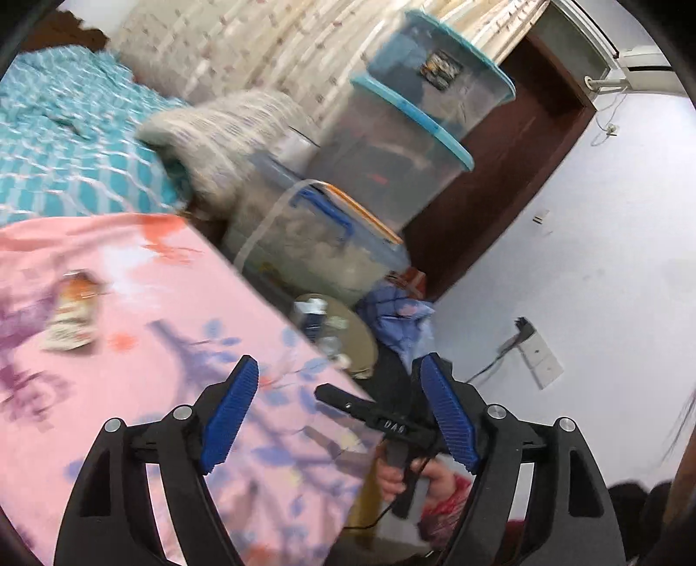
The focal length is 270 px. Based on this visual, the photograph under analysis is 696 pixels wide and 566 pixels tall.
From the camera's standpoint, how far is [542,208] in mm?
968

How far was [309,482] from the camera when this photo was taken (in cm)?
26.6

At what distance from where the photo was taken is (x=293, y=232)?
621 mm

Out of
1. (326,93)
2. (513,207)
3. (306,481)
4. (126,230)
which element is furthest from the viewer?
(513,207)

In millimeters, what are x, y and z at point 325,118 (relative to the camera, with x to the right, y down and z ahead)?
(-73, -803, 1044)

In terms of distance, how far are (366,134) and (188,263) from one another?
0.480 metres

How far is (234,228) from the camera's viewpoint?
0.655 metres

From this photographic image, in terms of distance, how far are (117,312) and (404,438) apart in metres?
0.383

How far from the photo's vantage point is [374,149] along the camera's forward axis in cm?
56.6

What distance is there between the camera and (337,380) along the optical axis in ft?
1.430

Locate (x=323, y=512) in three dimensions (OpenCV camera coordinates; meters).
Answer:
(-0.021, 0.263, 0.239)

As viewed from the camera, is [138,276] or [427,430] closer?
[427,430]

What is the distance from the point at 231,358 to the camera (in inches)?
13.50

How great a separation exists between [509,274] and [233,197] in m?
1.095

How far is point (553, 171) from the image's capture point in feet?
3.226

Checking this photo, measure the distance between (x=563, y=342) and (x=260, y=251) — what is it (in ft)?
3.010

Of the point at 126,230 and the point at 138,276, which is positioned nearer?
the point at 138,276

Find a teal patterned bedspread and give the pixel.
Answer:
(57, 144)
